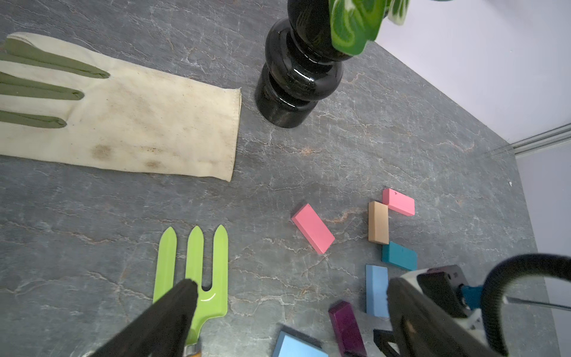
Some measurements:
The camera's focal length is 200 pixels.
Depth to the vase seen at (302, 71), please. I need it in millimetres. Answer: 229 mm
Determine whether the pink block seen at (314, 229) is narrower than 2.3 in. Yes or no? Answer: Yes
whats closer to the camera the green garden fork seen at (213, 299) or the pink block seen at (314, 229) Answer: The green garden fork
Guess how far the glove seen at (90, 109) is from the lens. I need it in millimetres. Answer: 213 mm
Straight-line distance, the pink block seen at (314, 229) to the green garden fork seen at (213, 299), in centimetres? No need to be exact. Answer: 14 cm
